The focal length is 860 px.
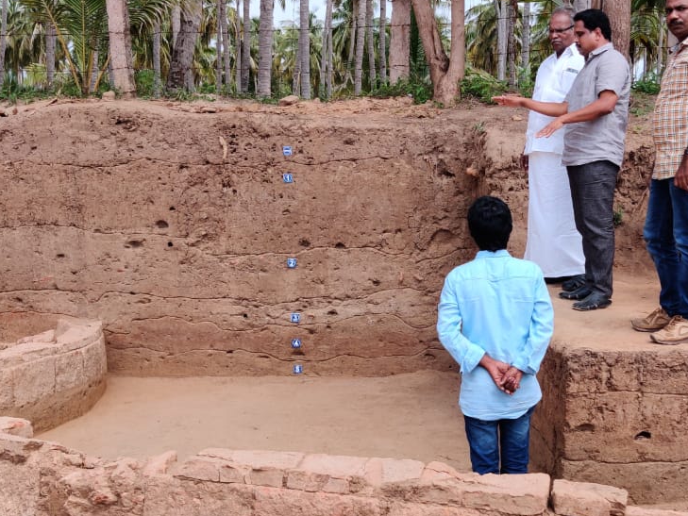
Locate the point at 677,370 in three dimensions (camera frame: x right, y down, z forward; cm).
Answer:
(167, 56, 415)

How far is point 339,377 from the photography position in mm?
7379

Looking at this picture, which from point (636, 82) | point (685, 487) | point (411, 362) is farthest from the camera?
point (636, 82)

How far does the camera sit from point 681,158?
168 inches

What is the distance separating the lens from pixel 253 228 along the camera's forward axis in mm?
7574

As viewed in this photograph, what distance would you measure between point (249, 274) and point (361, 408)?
178 centimetres

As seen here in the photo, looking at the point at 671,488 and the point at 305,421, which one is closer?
the point at 671,488

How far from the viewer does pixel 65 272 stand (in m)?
7.84

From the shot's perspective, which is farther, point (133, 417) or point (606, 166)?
point (133, 417)

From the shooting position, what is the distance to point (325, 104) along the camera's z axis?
8.68 meters

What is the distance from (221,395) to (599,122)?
3772 mm

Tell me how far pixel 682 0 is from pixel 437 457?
2.94 meters

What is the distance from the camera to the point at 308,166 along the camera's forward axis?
7551 millimetres

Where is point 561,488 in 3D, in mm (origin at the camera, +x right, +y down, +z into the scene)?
(780, 828, 2977)

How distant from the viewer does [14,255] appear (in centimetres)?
796

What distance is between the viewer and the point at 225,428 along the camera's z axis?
6138 mm

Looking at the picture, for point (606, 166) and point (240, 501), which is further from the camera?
point (606, 166)

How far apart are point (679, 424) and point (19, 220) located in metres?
6.05

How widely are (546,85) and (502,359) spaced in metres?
3.08

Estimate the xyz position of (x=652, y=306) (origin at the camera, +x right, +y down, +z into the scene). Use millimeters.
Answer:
(1956, 302, 5279)

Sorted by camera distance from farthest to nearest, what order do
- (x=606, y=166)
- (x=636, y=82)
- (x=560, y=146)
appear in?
(x=636, y=82) → (x=560, y=146) → (x=606, y=166)

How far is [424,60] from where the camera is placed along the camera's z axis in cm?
1236

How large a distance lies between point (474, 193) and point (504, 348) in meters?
4.07
